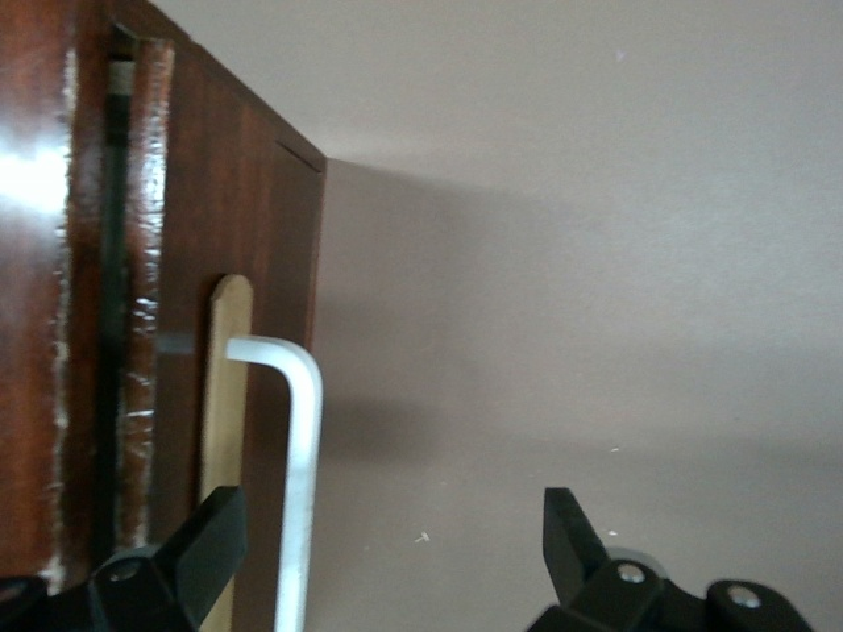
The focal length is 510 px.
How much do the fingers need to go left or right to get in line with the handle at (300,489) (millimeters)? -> 31 mm left.
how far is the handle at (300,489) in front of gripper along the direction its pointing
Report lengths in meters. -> 0.006 m.
